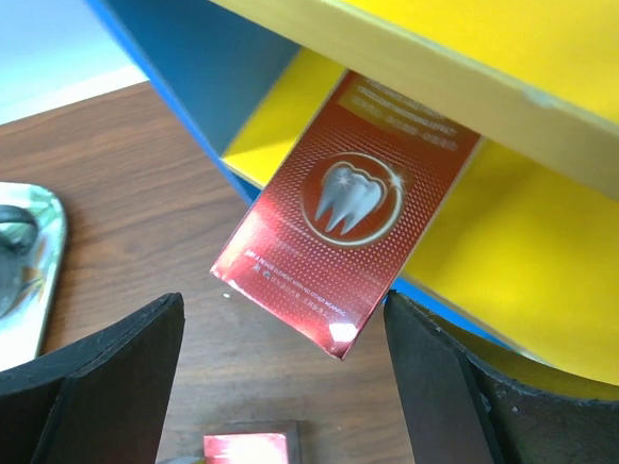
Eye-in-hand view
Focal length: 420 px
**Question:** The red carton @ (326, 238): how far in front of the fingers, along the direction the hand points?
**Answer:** Roughly 15 mm.

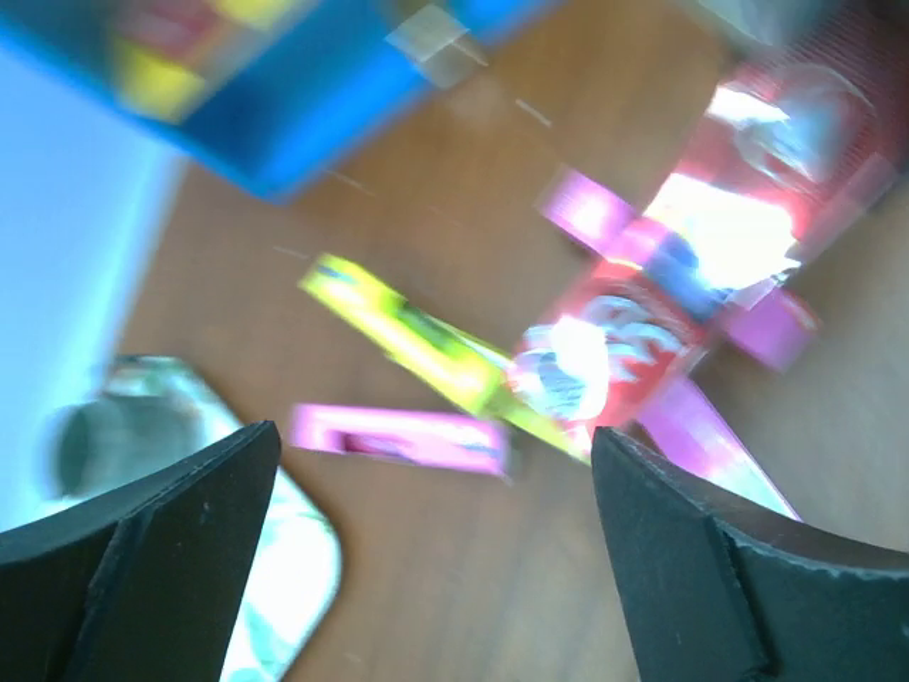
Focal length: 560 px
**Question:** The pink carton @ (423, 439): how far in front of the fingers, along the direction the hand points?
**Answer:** Roughly 120 mm.

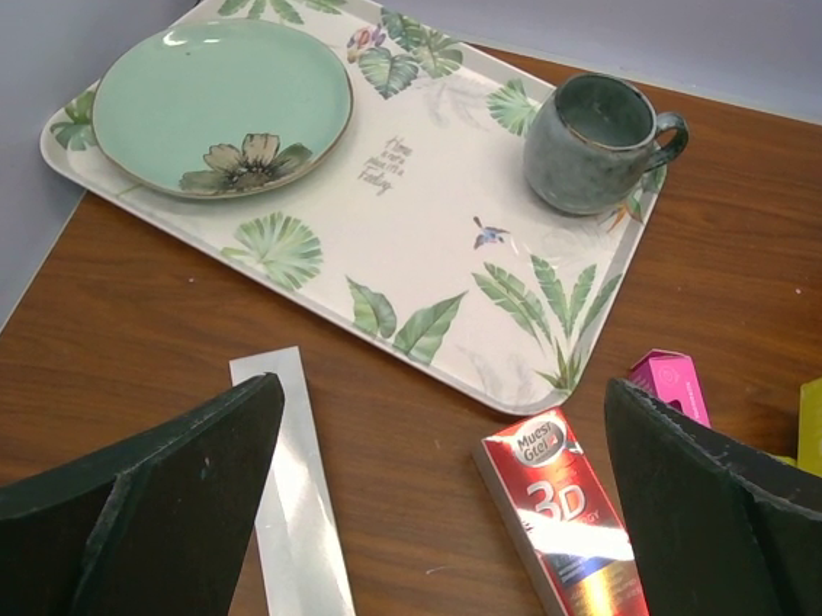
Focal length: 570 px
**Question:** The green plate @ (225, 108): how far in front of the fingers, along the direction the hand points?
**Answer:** Roughly 345 mm.

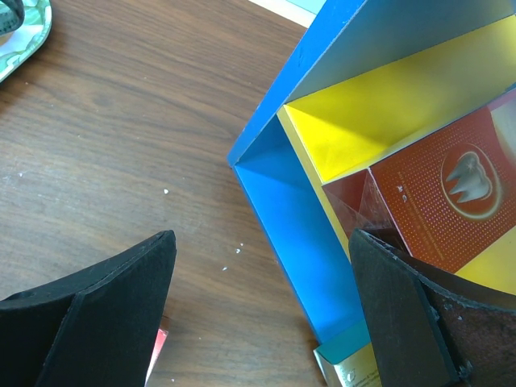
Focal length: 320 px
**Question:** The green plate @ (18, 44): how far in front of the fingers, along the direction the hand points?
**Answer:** Roughly 172 mm.

